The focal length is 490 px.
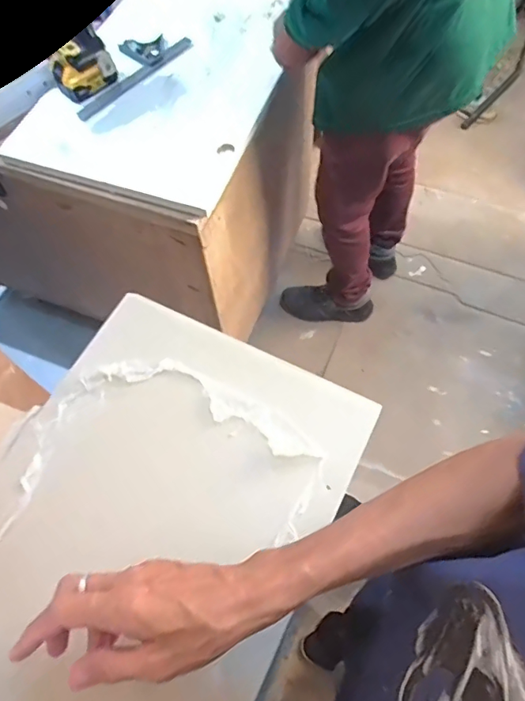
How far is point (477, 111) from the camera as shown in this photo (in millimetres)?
2046

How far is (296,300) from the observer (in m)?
1.685

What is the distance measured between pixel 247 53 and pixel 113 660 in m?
1.066

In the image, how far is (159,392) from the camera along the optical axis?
0.514 m

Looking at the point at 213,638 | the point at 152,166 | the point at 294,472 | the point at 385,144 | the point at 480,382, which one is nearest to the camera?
the point at 213,638

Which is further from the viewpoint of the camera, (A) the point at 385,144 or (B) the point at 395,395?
(B) the point at 395,395

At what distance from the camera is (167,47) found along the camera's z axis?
41.51 inches

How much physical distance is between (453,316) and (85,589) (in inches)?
62.33

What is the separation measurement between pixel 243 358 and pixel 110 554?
9.45 inches

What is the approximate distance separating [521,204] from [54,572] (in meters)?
2.029

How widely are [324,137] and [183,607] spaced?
98.4cm

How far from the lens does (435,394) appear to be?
62.02 inches

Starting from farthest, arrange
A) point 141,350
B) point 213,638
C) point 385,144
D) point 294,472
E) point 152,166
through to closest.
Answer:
1. point 385,144
2. point 152,166
3. point 141,350
4. point 294,472
5. point 213,638

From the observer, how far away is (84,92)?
38.68 inches

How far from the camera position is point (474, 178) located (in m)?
1.955

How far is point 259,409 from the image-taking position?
494 mm

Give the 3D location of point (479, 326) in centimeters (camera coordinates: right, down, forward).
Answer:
(73.7, -8.2, 166.6)

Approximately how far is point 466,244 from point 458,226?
0.239 ft

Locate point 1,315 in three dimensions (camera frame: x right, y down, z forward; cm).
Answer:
(-100.0, -13.5, 187.7)

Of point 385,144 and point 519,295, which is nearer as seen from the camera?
point 385,144

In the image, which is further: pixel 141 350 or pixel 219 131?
pixel 219 131

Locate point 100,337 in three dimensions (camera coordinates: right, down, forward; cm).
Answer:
(-17.6, -1.4, 53.0)

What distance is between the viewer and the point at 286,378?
52.2 centimetres
